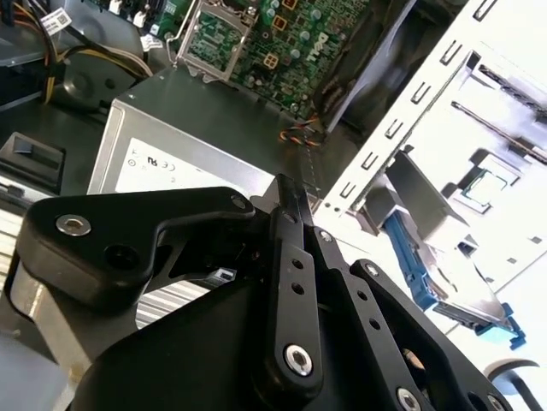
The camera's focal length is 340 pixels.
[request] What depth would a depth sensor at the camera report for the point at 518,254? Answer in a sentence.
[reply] The distance between the lens and the point at 518,254 is 44.9 cm.
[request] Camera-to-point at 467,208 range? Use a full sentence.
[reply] The distance from the camera to the point at 467,208 comes out to 39.7 cm.
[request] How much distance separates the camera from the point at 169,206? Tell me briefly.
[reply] The camera depth at the point at 169,206 is 9.3 cm.
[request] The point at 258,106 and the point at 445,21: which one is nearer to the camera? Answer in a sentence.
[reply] Of the two, the point at 258,106 and the point at 445,21, the one nearest the camera is the point at 445,21.
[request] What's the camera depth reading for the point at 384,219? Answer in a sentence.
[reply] Along the camera's viewing axis, the point at 384,219 is 37.1 cm out.
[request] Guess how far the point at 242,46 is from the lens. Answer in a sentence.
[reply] The point at 242,46 appears at a camera distance of 29.8 cm.
